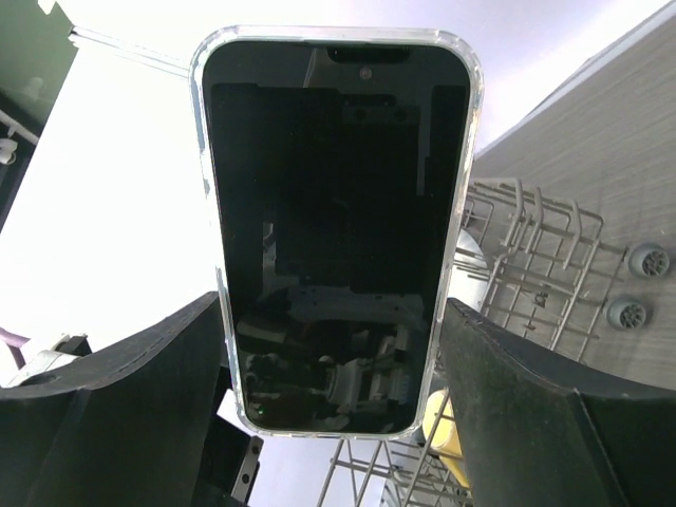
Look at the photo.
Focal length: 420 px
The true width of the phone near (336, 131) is 7cm.
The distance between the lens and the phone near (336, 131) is 11cm.
